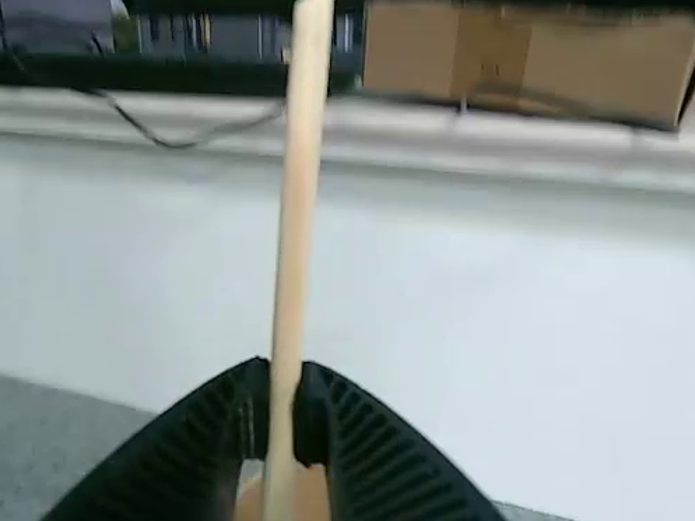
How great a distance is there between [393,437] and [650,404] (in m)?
0.353

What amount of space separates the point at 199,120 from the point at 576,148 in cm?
22.7

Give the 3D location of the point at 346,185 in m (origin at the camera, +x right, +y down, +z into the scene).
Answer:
(-0.001, -0.051, 0.422)

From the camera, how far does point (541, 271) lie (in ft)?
1.305

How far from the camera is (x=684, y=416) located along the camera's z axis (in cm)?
39.7

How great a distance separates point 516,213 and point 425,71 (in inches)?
4.01

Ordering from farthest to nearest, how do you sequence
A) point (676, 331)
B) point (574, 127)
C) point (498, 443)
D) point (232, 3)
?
point (232, 3) > point (498, 443) > point (676, 331) > point (574, 127)

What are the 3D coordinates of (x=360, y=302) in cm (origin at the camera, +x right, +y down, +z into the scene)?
(0.9, 3.0, 44.8)

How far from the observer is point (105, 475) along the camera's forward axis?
89 millimetres

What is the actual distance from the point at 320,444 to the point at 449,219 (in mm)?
304

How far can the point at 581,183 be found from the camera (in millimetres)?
372

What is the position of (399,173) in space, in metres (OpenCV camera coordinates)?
(0.033, -0.056, 0.407)

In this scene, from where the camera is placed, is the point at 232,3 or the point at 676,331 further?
the point at 232,3

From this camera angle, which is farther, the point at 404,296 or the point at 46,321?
the point at 46,321

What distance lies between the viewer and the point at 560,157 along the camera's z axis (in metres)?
0.340

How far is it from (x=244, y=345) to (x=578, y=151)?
0.286 metres

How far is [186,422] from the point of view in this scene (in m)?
0.103

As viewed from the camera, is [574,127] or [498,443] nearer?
[574,127]

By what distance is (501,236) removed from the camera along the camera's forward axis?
1.309 ft

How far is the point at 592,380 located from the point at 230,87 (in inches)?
11.69

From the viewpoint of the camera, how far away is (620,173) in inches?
13.24

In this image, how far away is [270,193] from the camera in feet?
1.454

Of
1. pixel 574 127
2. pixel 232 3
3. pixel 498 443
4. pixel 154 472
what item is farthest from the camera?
pixel 232 3
